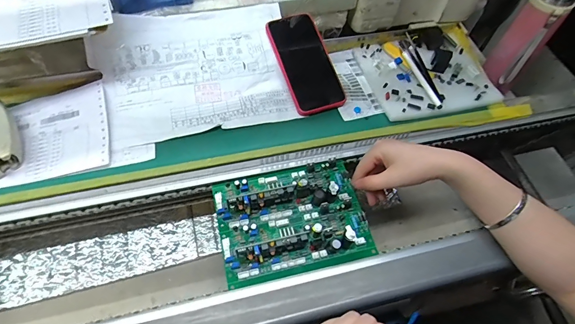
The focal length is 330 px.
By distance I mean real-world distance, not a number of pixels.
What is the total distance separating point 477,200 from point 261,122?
29.1 cm

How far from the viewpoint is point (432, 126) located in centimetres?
48.4

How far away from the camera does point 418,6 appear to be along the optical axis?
2.090ft

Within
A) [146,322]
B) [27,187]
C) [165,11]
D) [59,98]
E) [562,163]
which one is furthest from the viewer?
[562,163]

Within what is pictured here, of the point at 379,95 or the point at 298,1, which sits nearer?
the point at 379,95

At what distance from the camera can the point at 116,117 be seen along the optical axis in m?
0.461

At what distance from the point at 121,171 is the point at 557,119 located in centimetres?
64.5

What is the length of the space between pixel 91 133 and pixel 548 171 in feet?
2.422

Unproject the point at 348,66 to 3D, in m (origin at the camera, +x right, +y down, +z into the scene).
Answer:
(0.099, -0.155, 0.544)

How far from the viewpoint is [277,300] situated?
0.355m

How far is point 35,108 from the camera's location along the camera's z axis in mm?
464

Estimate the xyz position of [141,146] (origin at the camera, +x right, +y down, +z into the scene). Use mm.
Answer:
(-195, -21, 445)

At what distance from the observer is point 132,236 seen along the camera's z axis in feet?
1.602

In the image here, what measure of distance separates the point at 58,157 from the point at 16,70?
0.966ft

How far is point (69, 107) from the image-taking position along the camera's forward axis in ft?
1.519

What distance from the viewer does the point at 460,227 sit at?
0.533m

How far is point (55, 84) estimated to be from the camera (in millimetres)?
469

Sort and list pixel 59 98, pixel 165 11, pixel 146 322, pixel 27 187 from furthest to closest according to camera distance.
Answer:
pixel 165 11, pixel 59 98, pixel 27 187, pixel 146 322

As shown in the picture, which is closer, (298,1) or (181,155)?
(181,155)

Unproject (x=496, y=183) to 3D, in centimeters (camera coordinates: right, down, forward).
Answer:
(23.9, 2.4, 38.1)

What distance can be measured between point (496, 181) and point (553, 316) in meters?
0.235

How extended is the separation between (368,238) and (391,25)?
1.514 feet

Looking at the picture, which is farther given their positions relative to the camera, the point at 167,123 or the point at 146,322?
the point at 167,123
